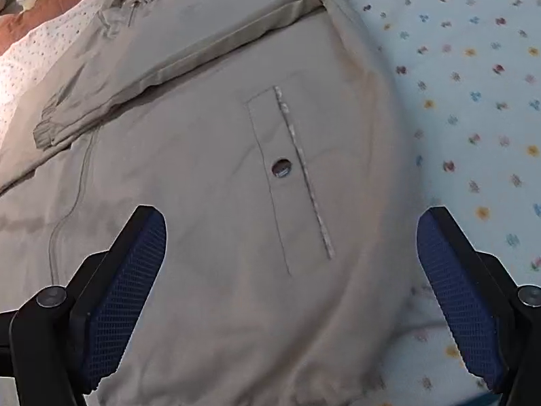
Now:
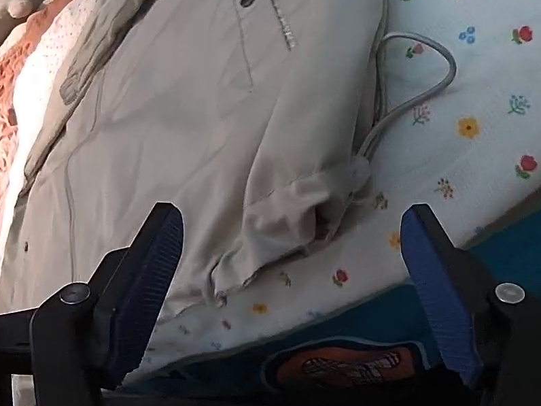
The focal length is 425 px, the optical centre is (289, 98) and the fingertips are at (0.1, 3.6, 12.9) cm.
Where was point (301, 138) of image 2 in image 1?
[349, 358]
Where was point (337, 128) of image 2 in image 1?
[373, 356]
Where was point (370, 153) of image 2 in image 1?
[381, 356]
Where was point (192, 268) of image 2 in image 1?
out of view
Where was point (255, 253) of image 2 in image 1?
out of view
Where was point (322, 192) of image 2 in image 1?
[356, 390]
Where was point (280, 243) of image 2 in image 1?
out of view
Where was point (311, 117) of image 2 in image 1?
[358, 346]
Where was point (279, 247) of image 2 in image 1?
out of view
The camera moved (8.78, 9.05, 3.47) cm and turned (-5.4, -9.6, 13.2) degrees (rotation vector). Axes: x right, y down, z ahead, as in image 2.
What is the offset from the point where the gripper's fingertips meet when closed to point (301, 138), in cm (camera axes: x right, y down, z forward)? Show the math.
Same point in image 1: (349, 358)
Lens distortion: too large to triangulate
Depth ≈ 18.1 cm
Right of the camera = (x − centre x) × depth / focal length = (301 − 289) × 18.1 / 425 = 0.5 cm
Down from the camera = (y − centre y) × depth / focal length = (138 − 98) × 18.1 / 425 = 1.7 cm
From the fingertips = (right, down, depth) − fingertips = (0.5, 1.7, 18.1) − (0.1, 3.6, 12.9) = (0.4, -1.9, 5.2) cm
If I closed now, would that point be between the fingertips? no
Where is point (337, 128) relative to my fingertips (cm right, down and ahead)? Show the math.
Same point in image 1: (373, 356)
Lens distortion: too large to triangulate
Depth ≈ 18.2 cm
Right of the camera = (x − centre x) × depth / focal length = (337 − 289) × 18.2 / 425 = 2.1 cm
Down from the camera = (y − centre y) × depth / focal length = (128 − 98) × 18.2 / 425 = 1.3 cm
From the fingertips = (right, down, depth) − fingertips = (2.1, 1.3, 18.2) − (0.1, 3.6, 12.9) = (2.0, -2.3, 5.3) cm
If I closed now, would that point be between the fingertips? no
